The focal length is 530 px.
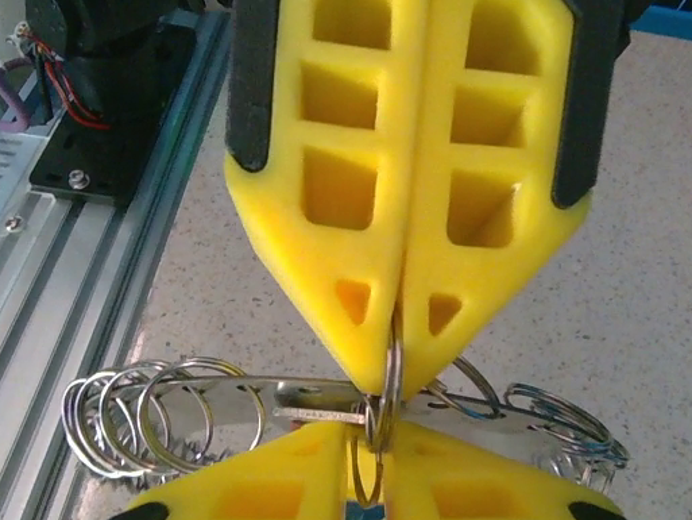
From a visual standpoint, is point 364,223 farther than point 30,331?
No

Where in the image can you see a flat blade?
(308, 399)

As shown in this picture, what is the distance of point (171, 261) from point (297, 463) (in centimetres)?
30.5

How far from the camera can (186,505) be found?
64 millimetres

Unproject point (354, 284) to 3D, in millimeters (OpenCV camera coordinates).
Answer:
(1, 3, 74)

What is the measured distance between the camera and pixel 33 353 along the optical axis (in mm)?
314

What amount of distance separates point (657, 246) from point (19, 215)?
18.72 inches

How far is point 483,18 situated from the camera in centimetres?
7.3

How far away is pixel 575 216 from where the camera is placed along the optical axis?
72 mm

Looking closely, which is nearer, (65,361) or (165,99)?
(65,361)

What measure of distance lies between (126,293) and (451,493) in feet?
1.03

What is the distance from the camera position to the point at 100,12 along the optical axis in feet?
1.01

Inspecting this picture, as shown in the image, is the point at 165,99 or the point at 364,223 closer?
the point at 364,223

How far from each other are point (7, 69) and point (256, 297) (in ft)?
0.94

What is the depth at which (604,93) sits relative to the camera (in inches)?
2.78

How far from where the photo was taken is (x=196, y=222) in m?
0.38

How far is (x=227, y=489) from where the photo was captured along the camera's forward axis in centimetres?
7.0

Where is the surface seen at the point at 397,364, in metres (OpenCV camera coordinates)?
(0.007, 0.015, 0.074)
